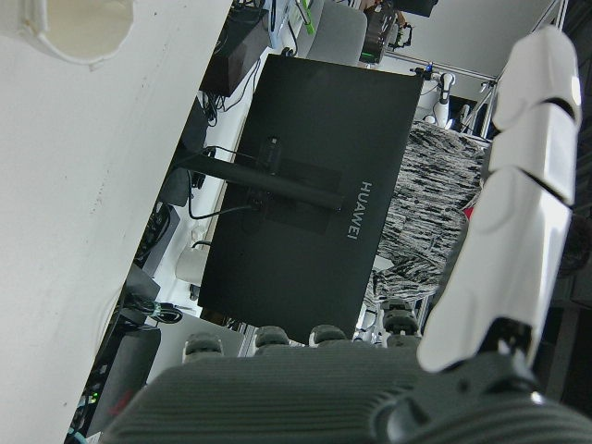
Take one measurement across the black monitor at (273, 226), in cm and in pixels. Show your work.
Actual size ≈ 52.4 cm
Edges: (247, 322), (319, 62)
Size in pixels = √((319 - 247)² + (322 - 62)²) = 270 px
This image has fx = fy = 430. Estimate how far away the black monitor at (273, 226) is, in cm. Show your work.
Distance = focal length · actual size / size in pixels = 430 · 52.4 / 270 = 83.5 cm
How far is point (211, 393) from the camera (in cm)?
9.6
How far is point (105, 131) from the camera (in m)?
0.48
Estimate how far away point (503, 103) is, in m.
0.10
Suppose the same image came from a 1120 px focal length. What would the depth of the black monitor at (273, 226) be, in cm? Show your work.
Distance = focal length · actual size / size in pixels = 1120 · 52.4 / 270 = 217.4 cm
